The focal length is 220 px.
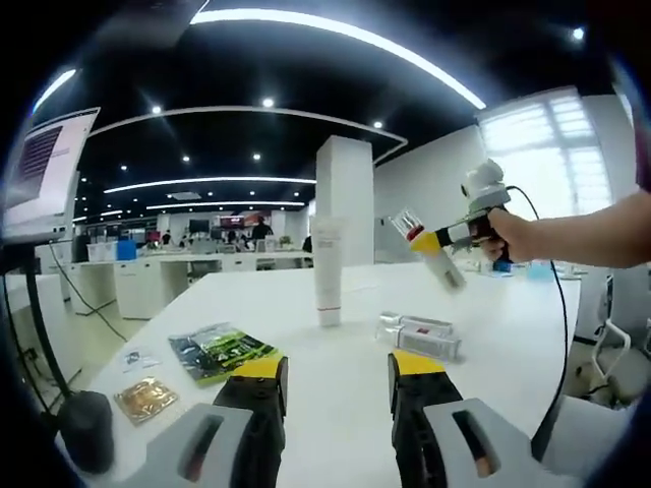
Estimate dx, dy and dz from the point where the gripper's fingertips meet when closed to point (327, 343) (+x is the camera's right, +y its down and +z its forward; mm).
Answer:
(-9, 72, 167)

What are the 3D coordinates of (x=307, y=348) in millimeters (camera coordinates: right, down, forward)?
(-37, 124, 275)

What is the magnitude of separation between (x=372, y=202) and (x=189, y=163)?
12.076 ft

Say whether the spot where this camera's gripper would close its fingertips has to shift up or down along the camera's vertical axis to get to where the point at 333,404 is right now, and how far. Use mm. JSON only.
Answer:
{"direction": "down", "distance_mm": 81}

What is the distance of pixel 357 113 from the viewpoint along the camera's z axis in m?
2.451

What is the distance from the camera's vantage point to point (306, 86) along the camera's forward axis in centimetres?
190.5

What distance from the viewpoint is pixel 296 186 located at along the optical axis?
5.206 metres

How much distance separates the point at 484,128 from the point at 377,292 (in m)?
2.867

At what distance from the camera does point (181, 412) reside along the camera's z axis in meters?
0.113

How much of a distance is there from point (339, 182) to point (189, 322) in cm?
285.9

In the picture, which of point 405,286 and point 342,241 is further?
point 405,286

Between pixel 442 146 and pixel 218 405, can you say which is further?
pixel 442 146

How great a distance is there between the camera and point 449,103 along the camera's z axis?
1904 millimetres

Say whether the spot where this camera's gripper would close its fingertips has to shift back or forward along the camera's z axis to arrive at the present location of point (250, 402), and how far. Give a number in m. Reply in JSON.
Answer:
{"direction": "back", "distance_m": 0.062}

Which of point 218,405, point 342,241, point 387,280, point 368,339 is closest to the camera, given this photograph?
point 218,405

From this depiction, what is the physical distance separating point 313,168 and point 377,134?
69.48 inches

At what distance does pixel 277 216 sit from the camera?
5185 mm

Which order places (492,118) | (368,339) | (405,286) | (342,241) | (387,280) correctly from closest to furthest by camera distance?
1. (368,339)
2. (342,241)
3. (405,286)
4. (387,280)
5. (492,118)

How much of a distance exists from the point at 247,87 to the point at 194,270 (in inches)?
107.43

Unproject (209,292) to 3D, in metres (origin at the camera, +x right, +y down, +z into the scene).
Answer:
(-0.381, 0.105, 0.567)

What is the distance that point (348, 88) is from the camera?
6.394 feet

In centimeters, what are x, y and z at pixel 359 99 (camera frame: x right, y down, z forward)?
(30.5, -197.8, 214.1)

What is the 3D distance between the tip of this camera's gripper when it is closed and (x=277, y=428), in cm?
7.2

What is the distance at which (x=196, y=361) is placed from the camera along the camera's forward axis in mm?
201

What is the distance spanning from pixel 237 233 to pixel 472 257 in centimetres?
475.7

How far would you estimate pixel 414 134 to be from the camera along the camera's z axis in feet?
9.323
